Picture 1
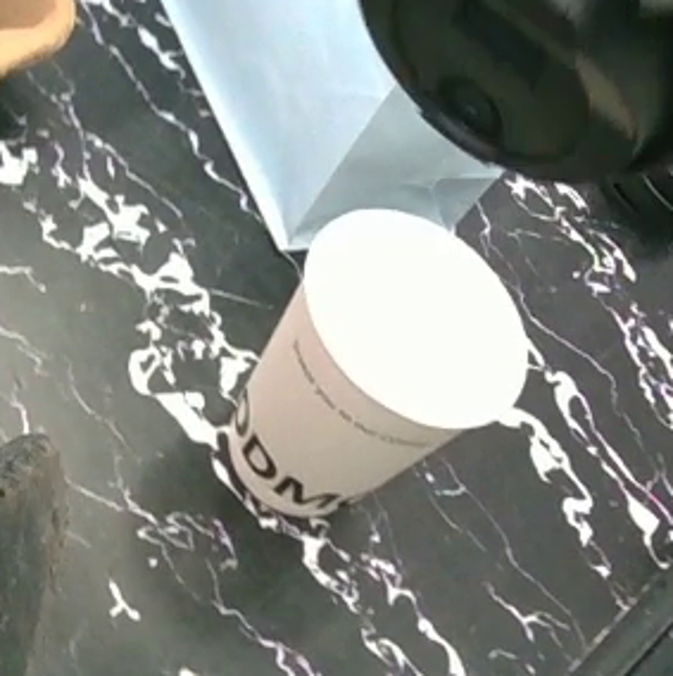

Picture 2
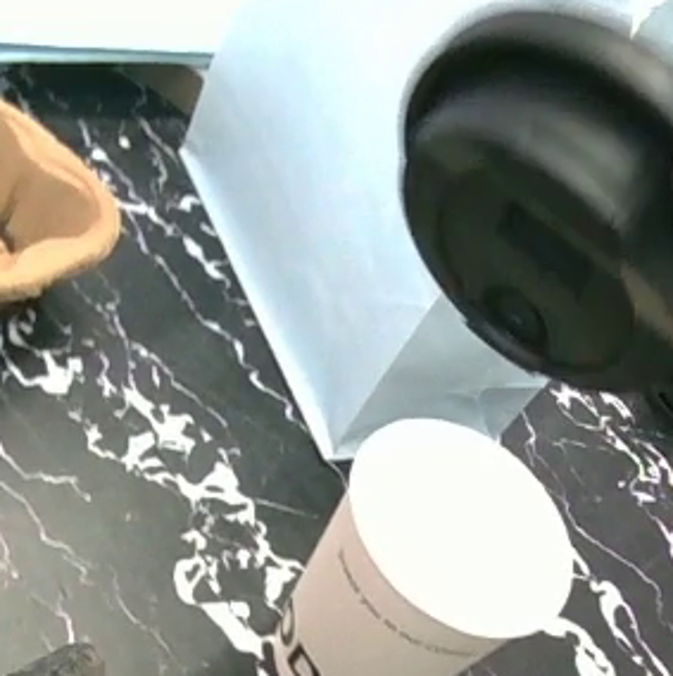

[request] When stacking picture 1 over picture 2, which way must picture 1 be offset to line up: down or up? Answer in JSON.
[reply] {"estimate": "down"}
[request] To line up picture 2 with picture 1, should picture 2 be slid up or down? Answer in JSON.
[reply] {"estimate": "up"}
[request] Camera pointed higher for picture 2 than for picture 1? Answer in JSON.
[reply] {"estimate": "yes"}
